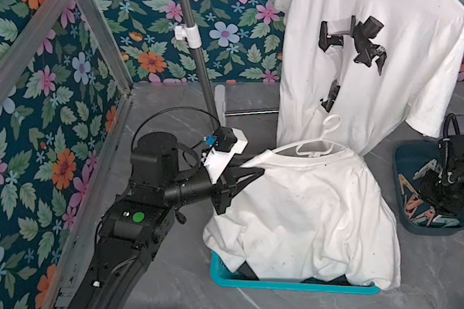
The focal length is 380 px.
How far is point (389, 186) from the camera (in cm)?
99.6
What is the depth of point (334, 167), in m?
0.767
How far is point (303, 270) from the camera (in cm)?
81.4
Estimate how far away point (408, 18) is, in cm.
67.8
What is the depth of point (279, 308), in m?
0.814
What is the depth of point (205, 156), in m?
0.594
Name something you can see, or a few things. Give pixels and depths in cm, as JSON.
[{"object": "plain white t-shirt", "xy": [314, 210], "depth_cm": 75.5}, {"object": "white printed t-shirt", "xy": [370, 43], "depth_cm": 76.8}, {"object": "teal laundry basket", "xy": [243, 279], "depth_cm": 80.7}]
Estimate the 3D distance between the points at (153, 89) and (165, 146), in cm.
74.5
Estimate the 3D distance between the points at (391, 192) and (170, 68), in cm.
77.2
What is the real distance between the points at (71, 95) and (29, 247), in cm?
37.8
